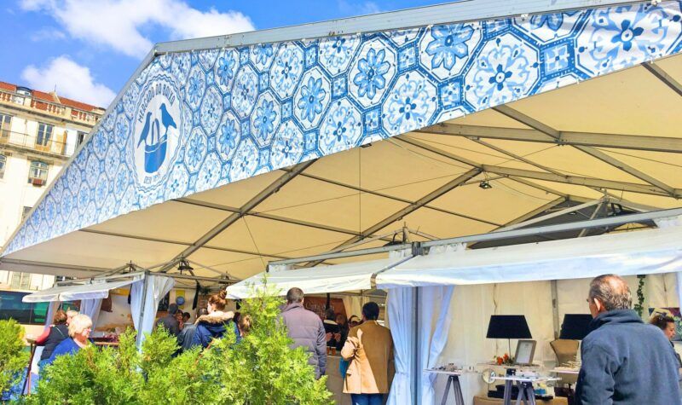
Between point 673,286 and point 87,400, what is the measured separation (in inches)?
253

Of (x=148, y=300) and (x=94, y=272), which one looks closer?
(x=148, y=300)

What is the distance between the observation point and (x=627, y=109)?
3.10 m

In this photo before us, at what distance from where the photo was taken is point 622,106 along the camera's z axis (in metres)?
3.06

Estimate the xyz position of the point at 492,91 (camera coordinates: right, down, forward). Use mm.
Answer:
(774, -567, 2738)

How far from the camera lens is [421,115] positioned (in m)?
3.09

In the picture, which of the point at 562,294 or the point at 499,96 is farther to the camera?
the point at 562,294

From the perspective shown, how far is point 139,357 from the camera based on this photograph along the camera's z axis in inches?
92.4

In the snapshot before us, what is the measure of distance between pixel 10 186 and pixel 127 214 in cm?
3047

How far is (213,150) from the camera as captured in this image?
15.7 ft

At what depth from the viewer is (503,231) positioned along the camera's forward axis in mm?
4484

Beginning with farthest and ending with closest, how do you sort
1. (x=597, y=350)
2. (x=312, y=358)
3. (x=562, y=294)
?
(x=562, y=294), (x=312, y=358), (x=597, y=350)

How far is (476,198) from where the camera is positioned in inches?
266

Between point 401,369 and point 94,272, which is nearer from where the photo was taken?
point 401,369

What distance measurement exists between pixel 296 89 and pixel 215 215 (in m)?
3.17

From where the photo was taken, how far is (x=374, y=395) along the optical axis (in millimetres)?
4953

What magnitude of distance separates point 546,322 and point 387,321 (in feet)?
8.54

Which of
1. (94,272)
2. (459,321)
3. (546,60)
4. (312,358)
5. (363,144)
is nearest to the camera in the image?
(546,60)

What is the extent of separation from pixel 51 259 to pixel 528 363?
833cm

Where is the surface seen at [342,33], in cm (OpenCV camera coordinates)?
(1, -116, 368)

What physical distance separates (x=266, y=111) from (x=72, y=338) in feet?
7.04

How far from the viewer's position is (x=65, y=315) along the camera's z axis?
629 centimetres

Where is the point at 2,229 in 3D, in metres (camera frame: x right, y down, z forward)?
(-19.41, 1.56, 30.67)
